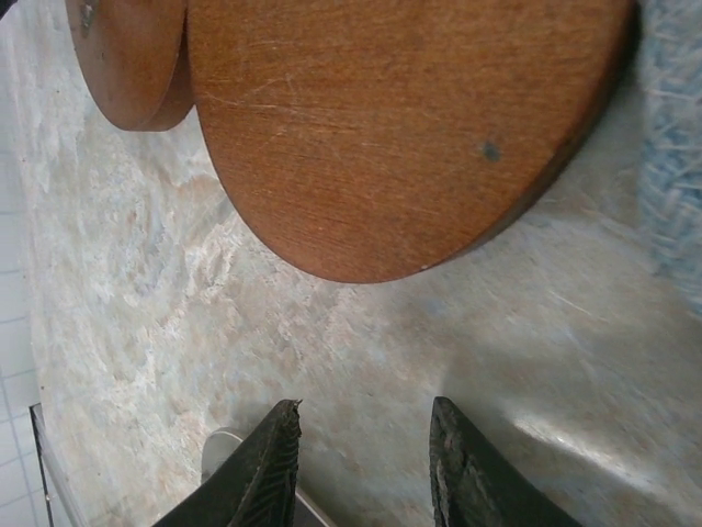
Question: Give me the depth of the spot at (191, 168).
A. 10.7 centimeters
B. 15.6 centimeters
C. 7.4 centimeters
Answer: B. 15.6 centimeters

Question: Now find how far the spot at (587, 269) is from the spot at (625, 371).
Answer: 1.8 centimeters

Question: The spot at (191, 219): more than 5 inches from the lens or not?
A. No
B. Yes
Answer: B. Yes

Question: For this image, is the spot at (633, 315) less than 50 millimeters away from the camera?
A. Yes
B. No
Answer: B. No

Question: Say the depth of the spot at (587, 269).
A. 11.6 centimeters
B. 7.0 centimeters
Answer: B. 7.0 centimeters

